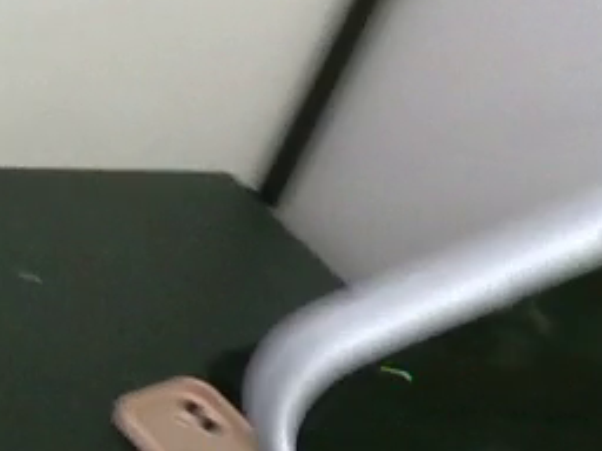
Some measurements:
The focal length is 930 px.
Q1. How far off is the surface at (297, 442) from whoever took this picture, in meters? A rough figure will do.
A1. About 0.12 meters.

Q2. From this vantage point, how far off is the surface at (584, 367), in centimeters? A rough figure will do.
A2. It's roughly 14 centimeters from the lens.

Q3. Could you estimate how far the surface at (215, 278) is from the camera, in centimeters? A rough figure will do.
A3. 76 centimeters from the camera.

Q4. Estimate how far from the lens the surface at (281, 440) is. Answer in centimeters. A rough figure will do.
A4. Approximately 12 centimeters.

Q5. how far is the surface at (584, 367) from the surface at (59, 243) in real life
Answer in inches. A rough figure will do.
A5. Around 24 inches.

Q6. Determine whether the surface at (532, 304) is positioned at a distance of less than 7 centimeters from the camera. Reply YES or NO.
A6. NO

